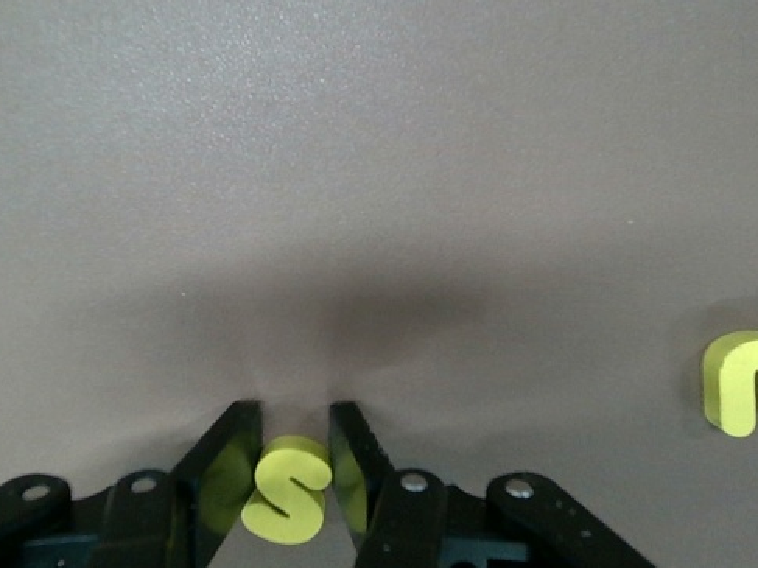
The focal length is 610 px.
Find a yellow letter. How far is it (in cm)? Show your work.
Position in the image: (285, 509)
Edge pixels: (274, 542), (307, 440)
Span in pixels = √((307 − 274)² + (542 − 440)²) = 107 px
Real span ≈ 2.6 cm
Depth = focal length × real span / span in pixels = 610 × 2.6 / 107 = 14.8 cm
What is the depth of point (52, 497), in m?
0.109
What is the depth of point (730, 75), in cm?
15.0
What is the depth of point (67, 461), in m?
0.154
